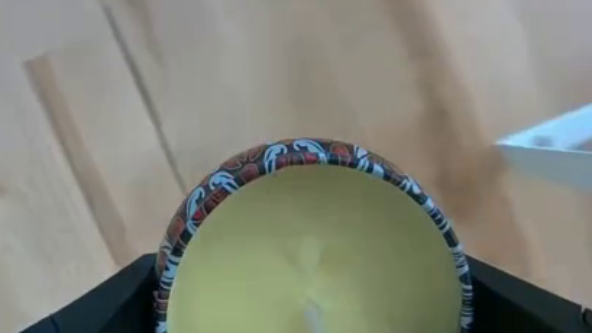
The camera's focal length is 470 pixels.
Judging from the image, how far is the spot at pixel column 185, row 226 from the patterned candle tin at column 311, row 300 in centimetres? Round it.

Approximately 3 centimeters.

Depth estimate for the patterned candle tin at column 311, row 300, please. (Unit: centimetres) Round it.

Approximately 9 centimeters.

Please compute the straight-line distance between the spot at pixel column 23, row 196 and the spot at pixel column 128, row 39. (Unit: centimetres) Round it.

Approximately 9 centimeters.

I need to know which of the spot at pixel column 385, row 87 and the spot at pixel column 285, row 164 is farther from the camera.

The spot at pixel column 385, row 87.

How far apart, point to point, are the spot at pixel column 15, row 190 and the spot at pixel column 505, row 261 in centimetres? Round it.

Approximately 24 centimeters.

